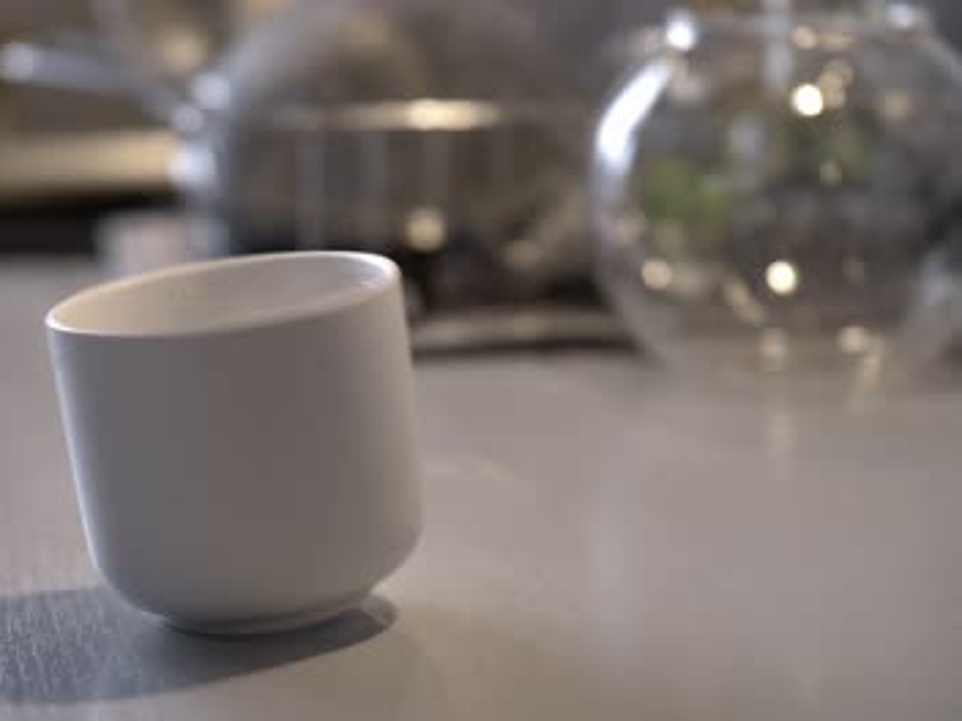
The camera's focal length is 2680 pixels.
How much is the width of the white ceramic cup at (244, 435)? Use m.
roughly 0.078 m
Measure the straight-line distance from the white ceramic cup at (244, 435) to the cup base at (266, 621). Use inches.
Around 2.1 in.
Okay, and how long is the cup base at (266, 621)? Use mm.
I make the cup base at (266, 621) about 50 mm.
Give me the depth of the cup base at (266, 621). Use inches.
I'd estimate 24.8 in.
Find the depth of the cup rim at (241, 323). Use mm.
Approximately 595 mm.
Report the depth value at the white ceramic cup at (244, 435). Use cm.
Estimated at 60.1 cm.
